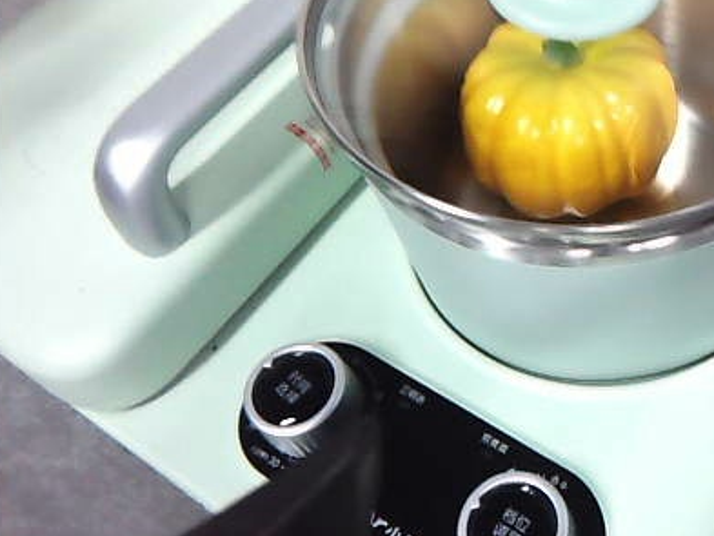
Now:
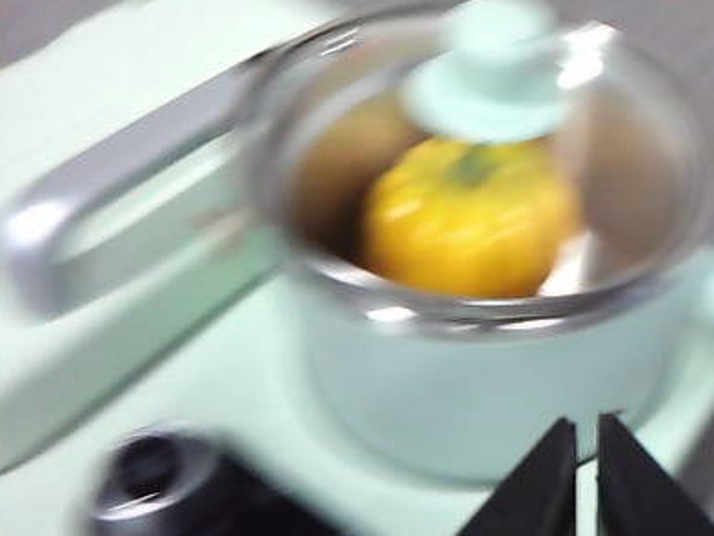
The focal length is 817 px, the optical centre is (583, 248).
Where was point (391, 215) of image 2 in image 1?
[490, 110]
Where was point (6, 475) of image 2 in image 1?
[151, 401]
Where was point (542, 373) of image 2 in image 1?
[664, 285]
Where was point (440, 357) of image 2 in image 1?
[556, 278]
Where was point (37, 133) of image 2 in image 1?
[117, 50]
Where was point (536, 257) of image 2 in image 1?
[648, 148]
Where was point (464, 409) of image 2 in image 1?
[583, 323]
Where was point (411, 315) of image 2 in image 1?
[524, 243]
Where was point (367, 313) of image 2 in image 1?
[475, 236]
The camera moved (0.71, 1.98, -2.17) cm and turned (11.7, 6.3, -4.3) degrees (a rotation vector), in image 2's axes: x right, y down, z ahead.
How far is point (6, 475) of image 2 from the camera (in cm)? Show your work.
In image 1: (151, 401)
Lens distortion: small
With the camera's turn undone = (151, 401) rotated by (-11.7, -6.3, 4.3) degrees = (-22, 559)
Parallax in y = 559 - 475 = 84 px
Pixels from centre = 559 - 248 = 311 px
Depth = (focal length * move down - pixels from centre * move ahead) / parallax = (817 * 1.98 - 311 * (-2.17)) / 84 = (1617.66 - (-674.87)) / 84 = 2292.53 / 84 = 27.3 cm
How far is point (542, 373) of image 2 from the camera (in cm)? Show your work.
In image 1: (664, 285)
Lens distortion: small
With the camera's turn undone = (664, 285) rotated by (-11.7, -6.3, 4.3) degrees = (565, 458)
Parallax in y = 458 - 373 = 85 px
Pixels from centre = 458 - 248 = 210 px
Depth = (focal length * move down - pixels from centre * move ahead) / parallax = (817 * 1.98 - 210 * (-2.17)) / 85 = (1617.66 - (-455.7)) / 85 = 2073.36 / 85 = 24.4 cm
